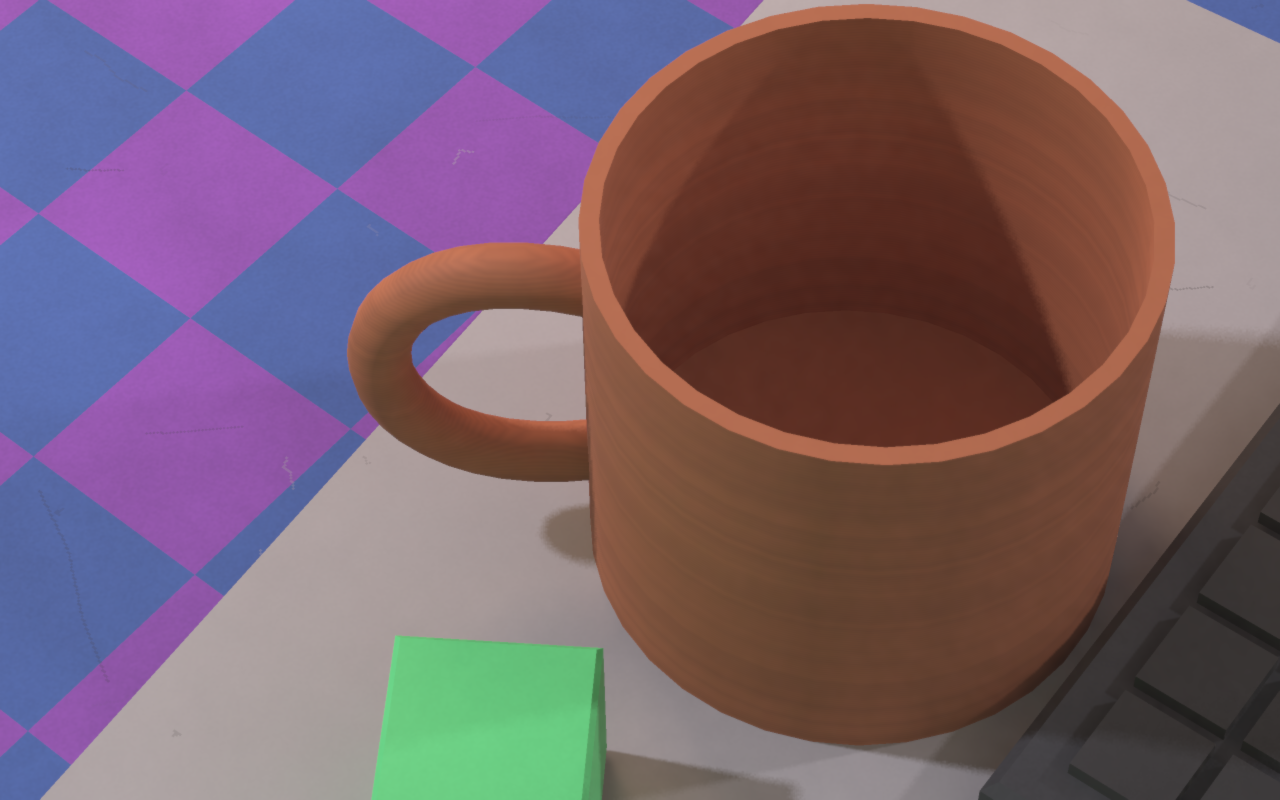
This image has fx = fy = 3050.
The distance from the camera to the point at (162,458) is fifty-two centimetres.
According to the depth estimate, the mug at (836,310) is fifty-three centimetres from the camera.
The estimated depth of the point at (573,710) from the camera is forty-five centimetres.
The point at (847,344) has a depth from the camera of fifty-two centimetres.
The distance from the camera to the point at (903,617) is forty-five centimetres.
